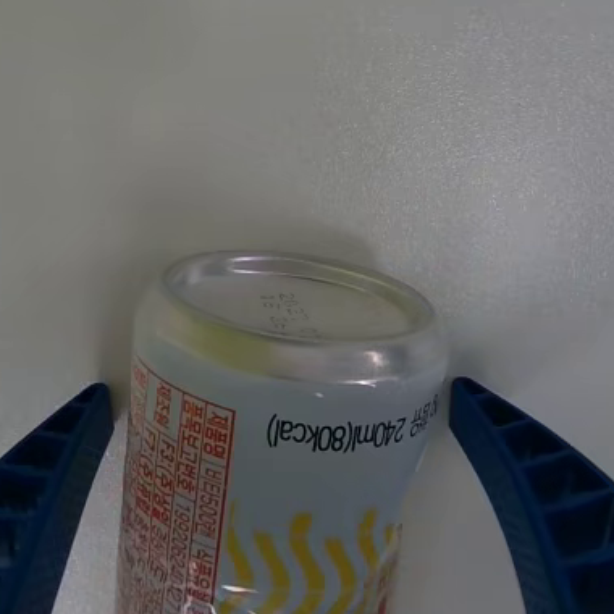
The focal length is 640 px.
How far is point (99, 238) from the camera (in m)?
0.132
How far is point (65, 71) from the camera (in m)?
0.127
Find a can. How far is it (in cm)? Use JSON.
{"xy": [278, 472], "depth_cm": 8.7}
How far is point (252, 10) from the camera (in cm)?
12.4
